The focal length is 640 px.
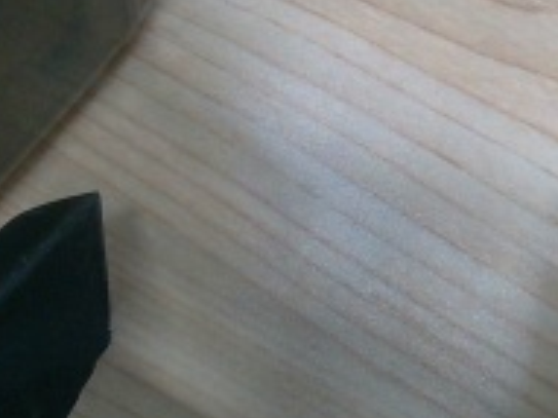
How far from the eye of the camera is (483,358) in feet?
0.323

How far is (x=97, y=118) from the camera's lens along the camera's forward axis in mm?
121

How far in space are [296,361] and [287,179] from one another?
0.107 feet

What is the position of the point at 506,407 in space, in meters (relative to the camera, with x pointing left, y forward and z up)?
(-0.035, 0.095, -0.030)

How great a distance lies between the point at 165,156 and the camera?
11.7cm

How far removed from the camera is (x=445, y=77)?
0.406 feet

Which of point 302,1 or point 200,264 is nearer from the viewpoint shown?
point 200,264

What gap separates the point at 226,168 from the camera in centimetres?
11.6

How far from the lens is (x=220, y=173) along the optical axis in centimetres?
11.5

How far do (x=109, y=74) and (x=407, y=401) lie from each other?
0.083m

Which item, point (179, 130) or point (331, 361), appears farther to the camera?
point (179, 130)

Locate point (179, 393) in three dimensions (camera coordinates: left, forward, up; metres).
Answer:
(0.015, 0.097, -0.028)

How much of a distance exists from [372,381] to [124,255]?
0.046 meters

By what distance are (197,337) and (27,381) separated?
1.34 inches

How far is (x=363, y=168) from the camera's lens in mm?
115

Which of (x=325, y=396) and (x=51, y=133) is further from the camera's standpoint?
(x=51, y=133)

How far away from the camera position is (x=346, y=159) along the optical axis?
0.380ft

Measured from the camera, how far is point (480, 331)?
101mm

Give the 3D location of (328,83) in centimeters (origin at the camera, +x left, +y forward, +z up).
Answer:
(-1.0, 12.4, 2.5)

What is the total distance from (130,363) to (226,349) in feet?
0.050

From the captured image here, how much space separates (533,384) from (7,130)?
0.095m
